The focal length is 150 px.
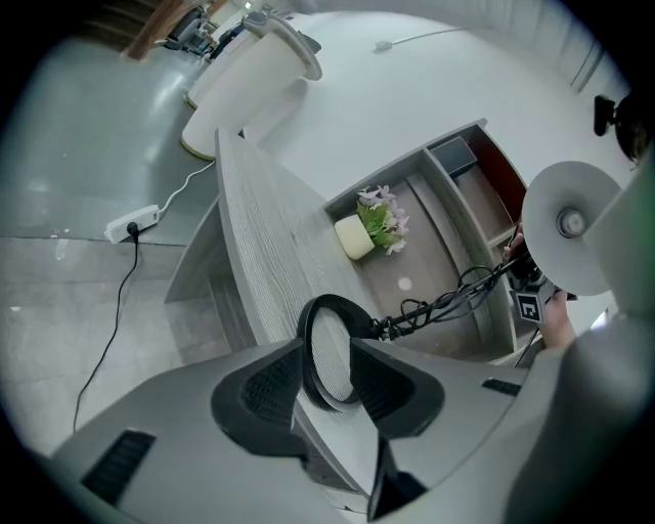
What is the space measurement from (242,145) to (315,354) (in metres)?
0.322

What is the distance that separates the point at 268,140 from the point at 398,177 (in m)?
0.937

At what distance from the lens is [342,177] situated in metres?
0.636

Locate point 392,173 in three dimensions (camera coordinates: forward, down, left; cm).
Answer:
(39.5, -26.0, -18.8)

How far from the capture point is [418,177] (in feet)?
1.418

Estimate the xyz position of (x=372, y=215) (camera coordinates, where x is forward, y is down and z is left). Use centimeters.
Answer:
(40.9, -13.0, -12.2)

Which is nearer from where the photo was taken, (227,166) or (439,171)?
(227,166)

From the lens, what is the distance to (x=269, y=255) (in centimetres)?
16.1

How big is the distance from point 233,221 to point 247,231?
0.66 inches

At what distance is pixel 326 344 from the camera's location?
0.174m

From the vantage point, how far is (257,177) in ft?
0.666

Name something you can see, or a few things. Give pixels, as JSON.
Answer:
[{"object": "cable", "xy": [450, 300]}]

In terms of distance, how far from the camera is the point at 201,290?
53.6 cm

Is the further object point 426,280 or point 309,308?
point 426,280

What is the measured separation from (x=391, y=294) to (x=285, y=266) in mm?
435

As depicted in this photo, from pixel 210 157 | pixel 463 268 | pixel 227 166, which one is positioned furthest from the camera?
pixel 210 157

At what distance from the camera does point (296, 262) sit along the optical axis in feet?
0.652

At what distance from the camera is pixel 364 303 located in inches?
14.69
